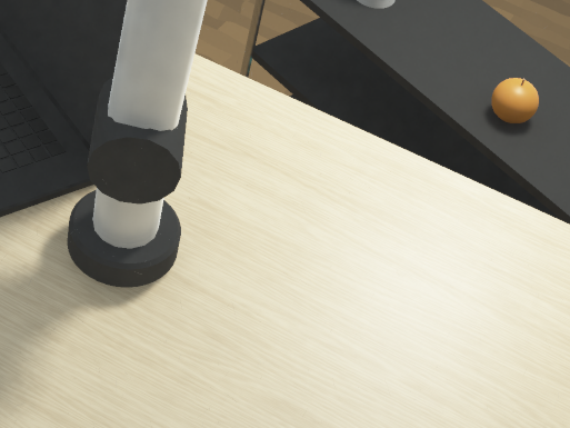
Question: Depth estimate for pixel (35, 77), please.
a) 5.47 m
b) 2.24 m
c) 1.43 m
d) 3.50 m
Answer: c

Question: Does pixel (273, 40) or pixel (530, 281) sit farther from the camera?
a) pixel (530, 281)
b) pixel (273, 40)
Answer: b

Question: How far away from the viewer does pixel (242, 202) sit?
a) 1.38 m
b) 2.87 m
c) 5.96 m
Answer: a

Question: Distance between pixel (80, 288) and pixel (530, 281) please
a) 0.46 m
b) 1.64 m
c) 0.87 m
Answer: a

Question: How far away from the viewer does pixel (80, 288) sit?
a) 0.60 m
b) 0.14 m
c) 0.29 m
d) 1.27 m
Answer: d

